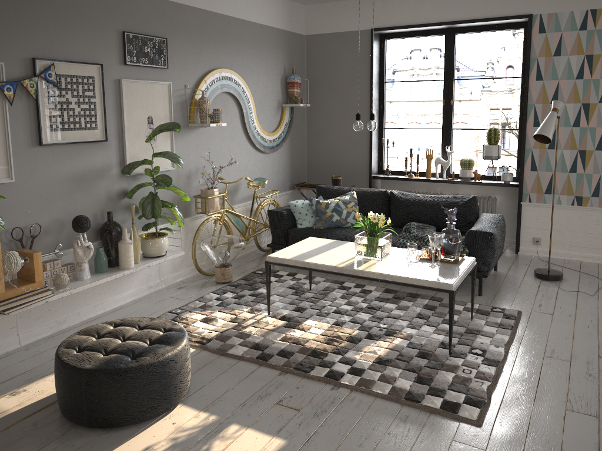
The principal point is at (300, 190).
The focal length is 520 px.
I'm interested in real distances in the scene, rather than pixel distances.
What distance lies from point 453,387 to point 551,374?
0.69m

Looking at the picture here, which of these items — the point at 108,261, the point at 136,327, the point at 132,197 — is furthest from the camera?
the point at 132,197

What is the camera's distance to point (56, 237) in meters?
3.87

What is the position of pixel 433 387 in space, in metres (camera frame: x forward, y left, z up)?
(3.02, -0.77, -1.15)

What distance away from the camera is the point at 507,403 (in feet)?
9.51

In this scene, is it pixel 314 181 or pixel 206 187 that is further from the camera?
pixel 314 181

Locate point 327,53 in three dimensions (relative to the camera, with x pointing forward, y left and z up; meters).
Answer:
(6.77, -0.35, 1.78)

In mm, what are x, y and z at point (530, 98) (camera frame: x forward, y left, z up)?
(5664, -2500, 992)

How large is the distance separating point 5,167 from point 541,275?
4.64 meters

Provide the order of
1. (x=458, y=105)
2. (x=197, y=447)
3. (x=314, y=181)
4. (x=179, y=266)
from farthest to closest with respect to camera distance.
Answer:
(x=458, y=105) → (x=314, y=181) → (x=179, y=266) → (x=197, y=447)

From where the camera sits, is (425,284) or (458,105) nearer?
(425,284)

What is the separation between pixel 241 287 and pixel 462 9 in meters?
3.93

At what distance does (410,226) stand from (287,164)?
7.21 feet

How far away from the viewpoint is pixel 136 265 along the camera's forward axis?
4.22 m

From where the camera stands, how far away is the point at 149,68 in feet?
14.9

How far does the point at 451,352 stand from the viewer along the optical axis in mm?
3471

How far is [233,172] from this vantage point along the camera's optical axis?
571 cm

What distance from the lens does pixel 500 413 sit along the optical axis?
2.80m

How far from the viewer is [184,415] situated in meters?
2.80

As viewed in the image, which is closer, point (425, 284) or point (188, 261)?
point (425, 284)

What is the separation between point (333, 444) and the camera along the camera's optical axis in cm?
255

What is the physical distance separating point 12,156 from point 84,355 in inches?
60.9

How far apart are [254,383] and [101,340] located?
92 centimetres
